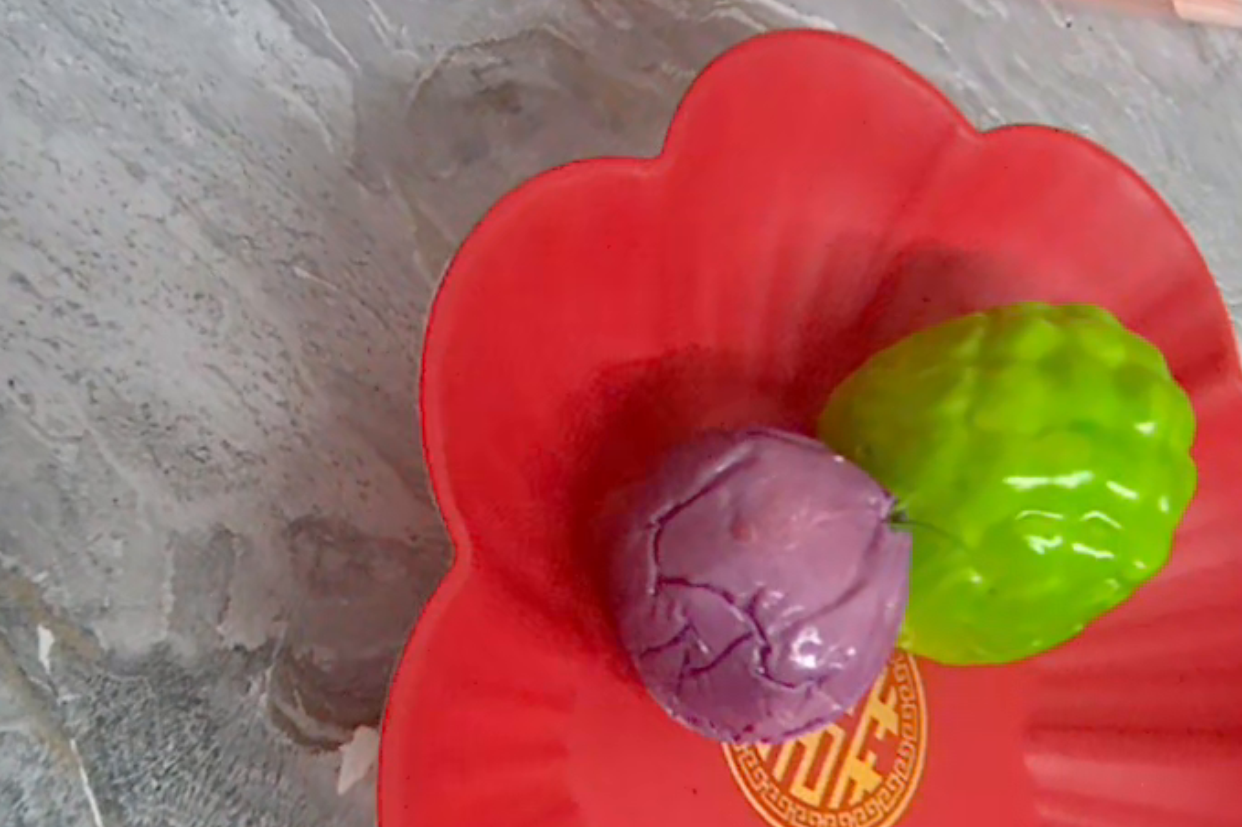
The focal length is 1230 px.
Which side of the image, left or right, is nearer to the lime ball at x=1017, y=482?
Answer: right
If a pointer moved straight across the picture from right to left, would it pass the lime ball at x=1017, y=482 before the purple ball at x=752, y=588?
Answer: yes
